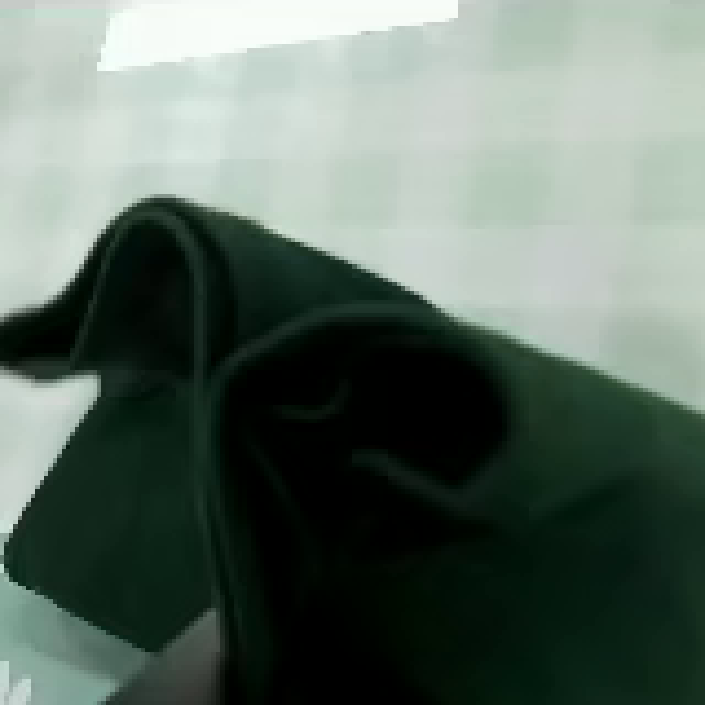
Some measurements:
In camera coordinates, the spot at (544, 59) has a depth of 49.5 cm.
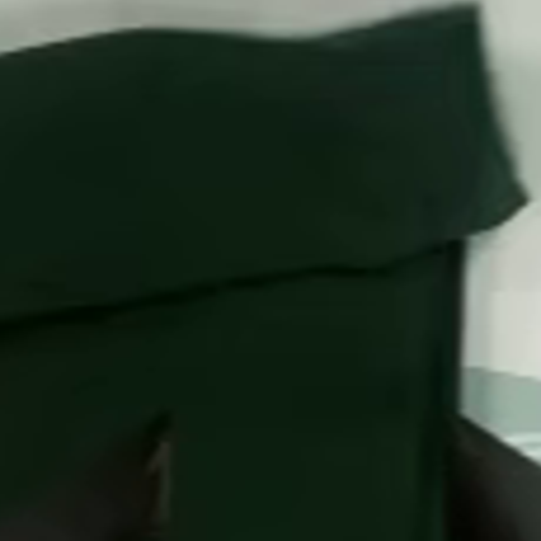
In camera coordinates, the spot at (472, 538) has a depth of 17.4 cm.
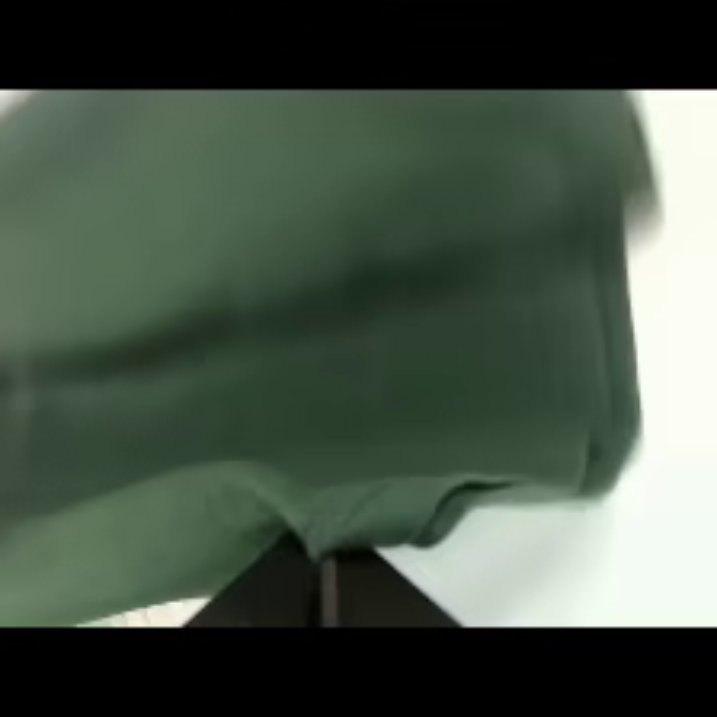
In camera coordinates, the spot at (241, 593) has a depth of 14.4 cm.
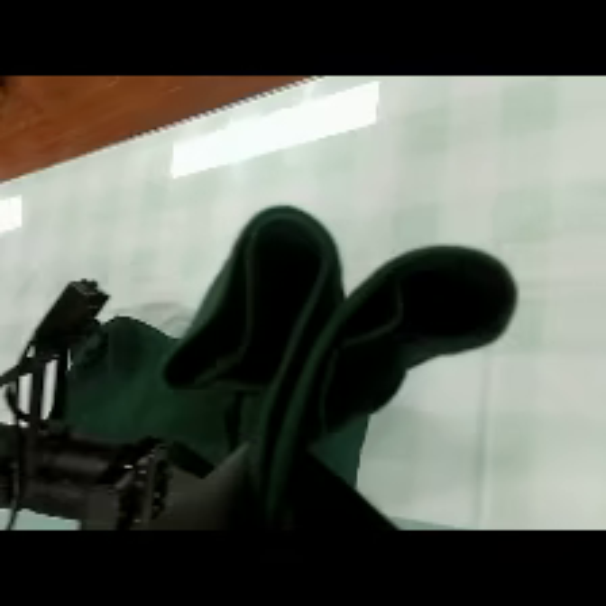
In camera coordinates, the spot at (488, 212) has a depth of 43.4 cm.
